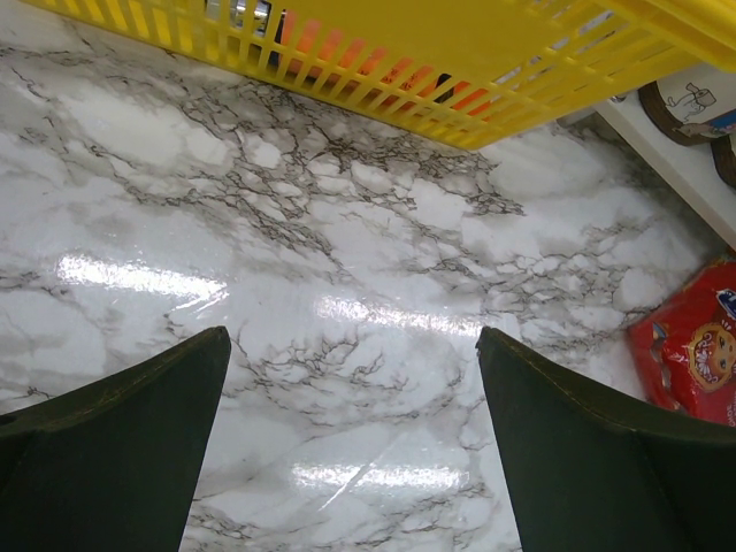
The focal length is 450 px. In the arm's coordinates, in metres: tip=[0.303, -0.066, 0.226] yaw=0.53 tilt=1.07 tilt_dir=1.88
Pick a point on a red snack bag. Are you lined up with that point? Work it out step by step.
Red snack bag: pixel (683, 344)
Going straight down, the gripper lands at: (260, 344)
Gap right in the image: about 0.389 m
Gap up in the image: about 0.000 m
Image right, in the arm's axes = (cos(yaw), sin(yaw)) = (cos(0.53), sin(0.53)) = (0.863, 0.506)
Image up, in the arm's axes = (-sin(yaw), cos(yaw)) = (-0.506, 0.863)
Move = gap right * image right + gap up * image up = 0.389 * (0.863, 0.506) + 0.000 * (-0.506, 0.863) = (0.336, 0.197) m
New position = tip + move = (0.303, -0.066) + (0.336, 0.197) = (0.639, 0.131) m
Distance to move = sqrt(0.336^2 + 0.197^2) = 0.389 m
Lined up (within 0.02 m)? 0.389 >= 0.02, so no
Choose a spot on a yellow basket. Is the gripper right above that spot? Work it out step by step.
Yellow basket: pixel (468, 74)
Going straight down, the gripper lands at: (260, 344)
Gap right in the image: about 0.108 m
Gap up in the image: about 0.173 m
Image right, in the arm's axes = (cos(yaw), sin(yaw)) = (cos(0.53), sin(0.53)) = (0.863, 0.506)
Image up, in the arm's axes = (-sin(yaw), cos(yaw)) = (-0.506, 0.863)
Move = gap right * image right + gap up * image up = 0.108 * (0.863, 0.506) + 0.173 * (-0.506, 0.863) = (0.006, 0.204) m
New position = tip + move = (0.303, -0.066) + (0.006, 0.204) = (0.309, 0.138) m
Distance to move = sqrt(0.006^2 + 0.204^2) = 0.204 m
Lined up (within 0.02 m)? 0.204 >= 0.02, so no
